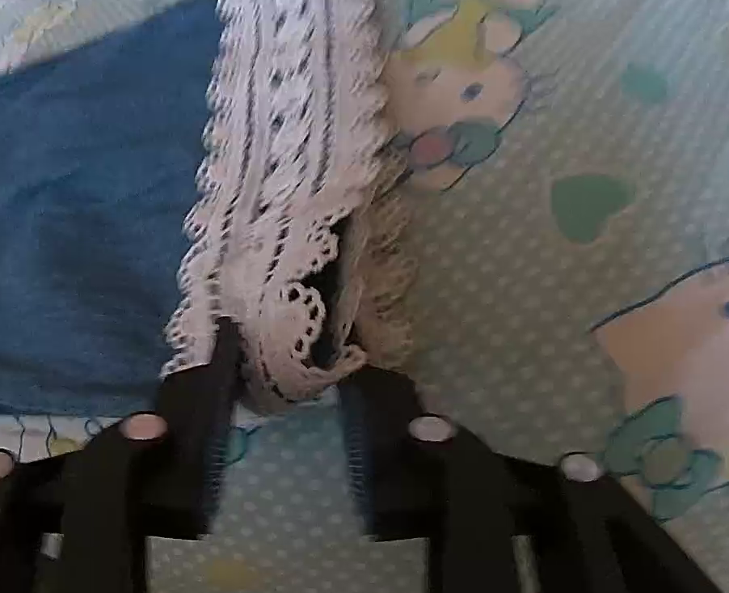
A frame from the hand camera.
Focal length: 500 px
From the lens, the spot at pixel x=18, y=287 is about 174 mm away.
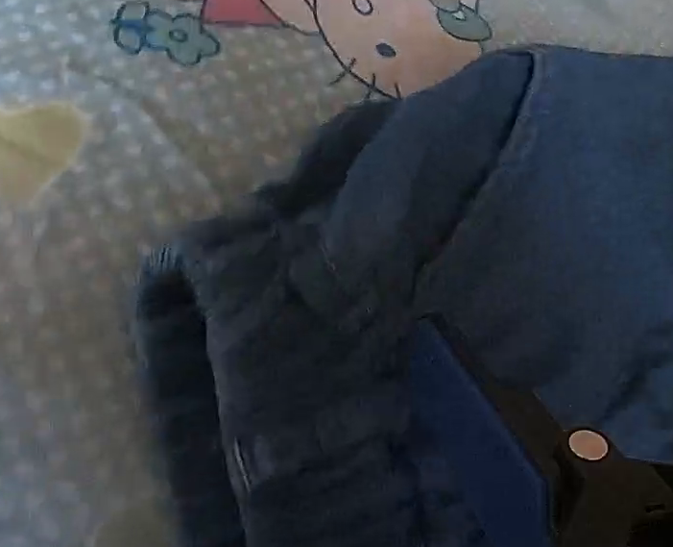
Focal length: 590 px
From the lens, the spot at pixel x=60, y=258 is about 121 mm away.
